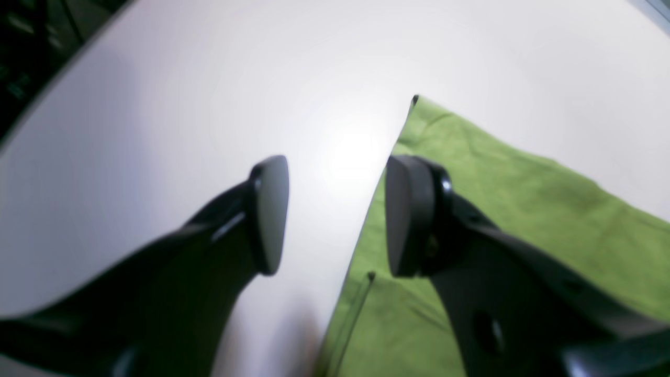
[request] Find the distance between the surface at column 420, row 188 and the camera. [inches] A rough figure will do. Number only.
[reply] 3
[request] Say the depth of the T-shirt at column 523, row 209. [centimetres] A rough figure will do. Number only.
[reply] 25
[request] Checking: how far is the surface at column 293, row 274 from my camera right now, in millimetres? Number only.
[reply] 210
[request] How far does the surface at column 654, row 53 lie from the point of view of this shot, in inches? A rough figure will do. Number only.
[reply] 13
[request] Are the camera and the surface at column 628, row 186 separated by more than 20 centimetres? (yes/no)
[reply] yes
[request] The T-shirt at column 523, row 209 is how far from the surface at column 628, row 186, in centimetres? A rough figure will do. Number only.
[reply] 12
